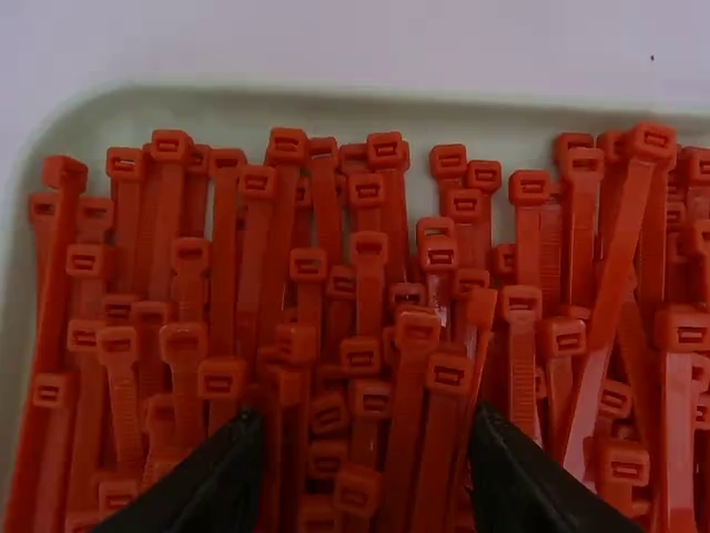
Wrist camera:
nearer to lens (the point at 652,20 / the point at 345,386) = The point at 345,386.
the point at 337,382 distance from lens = 10.1 centimeters.
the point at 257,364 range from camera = 10.2 centimeters.
